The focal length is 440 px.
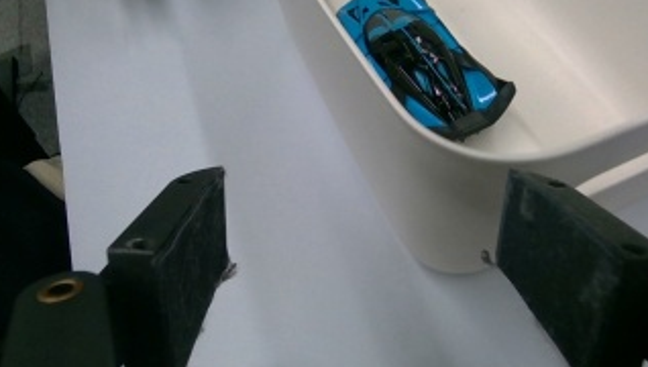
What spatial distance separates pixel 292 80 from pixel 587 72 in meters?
0.20

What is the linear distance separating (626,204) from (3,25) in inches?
74.26

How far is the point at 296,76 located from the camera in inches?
12.98

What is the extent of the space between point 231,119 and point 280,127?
3.9 centimetres

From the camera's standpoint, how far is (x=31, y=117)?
128.2 centimetres

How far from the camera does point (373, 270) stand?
0.844 ft

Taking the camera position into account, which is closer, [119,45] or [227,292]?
[227,292]

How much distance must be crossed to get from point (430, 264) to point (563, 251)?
16.4 centimetres

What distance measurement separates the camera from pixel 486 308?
23.9cm

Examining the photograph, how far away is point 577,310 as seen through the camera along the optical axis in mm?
75

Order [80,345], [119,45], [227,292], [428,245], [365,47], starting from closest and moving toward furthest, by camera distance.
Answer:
[80,345]
[428,245]
[227,292]
[365,47]
[119,45]

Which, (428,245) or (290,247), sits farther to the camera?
(290,247)

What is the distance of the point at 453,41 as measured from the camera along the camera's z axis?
11.34 inches

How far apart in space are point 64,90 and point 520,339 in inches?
14.73

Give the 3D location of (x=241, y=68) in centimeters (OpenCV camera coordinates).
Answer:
(-6.4, -9.0, 34.2)

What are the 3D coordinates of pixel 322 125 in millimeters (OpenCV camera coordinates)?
(-1, -41, 308)

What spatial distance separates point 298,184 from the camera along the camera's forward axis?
11.41 inches

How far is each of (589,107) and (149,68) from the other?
325 mm

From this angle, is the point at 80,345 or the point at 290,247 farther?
the point at 290,247

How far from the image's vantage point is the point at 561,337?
80mm

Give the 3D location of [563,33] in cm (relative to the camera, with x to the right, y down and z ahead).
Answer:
(16.6, -10.4, 30.2)

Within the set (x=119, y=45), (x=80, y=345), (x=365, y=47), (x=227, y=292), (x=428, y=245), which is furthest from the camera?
(x=119, y=45)

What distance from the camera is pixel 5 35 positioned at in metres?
1.47
